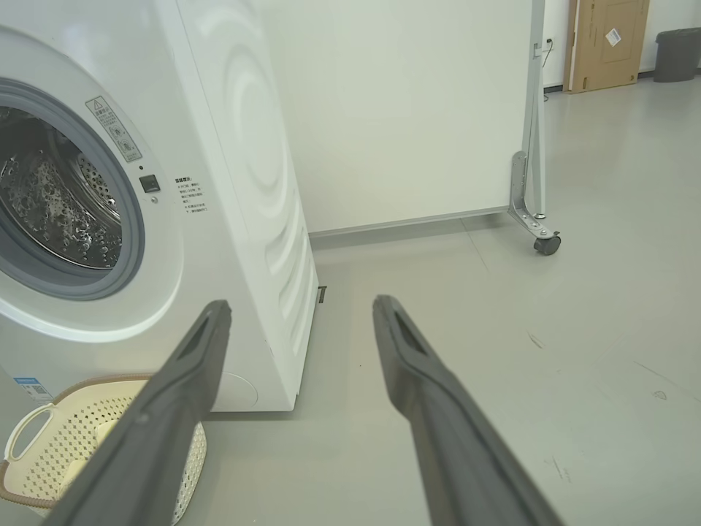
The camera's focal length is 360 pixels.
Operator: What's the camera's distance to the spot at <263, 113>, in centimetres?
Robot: 63.8
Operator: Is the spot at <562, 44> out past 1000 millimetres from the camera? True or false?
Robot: true
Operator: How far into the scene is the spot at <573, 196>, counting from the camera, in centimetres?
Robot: 129.0
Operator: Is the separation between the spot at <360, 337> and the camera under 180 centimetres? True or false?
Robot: true
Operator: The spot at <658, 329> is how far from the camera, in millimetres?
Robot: 746
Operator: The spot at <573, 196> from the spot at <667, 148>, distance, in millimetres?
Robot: 592
